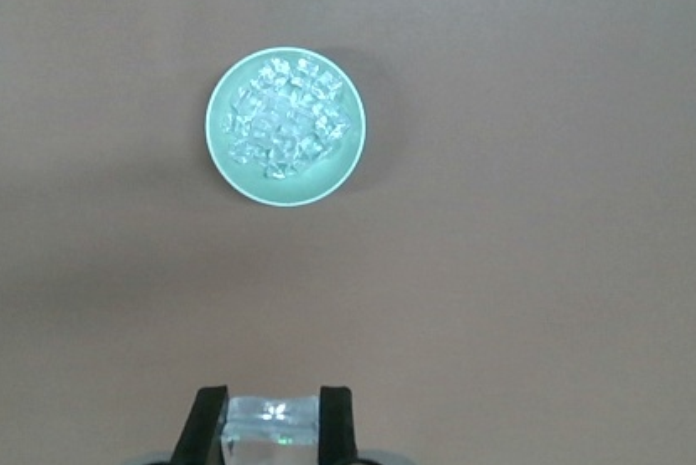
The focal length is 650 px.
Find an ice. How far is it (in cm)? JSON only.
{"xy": [287, 121], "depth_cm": 57.2}
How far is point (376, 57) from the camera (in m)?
0.58
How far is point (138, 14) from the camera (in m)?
0.58
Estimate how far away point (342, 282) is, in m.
0.63
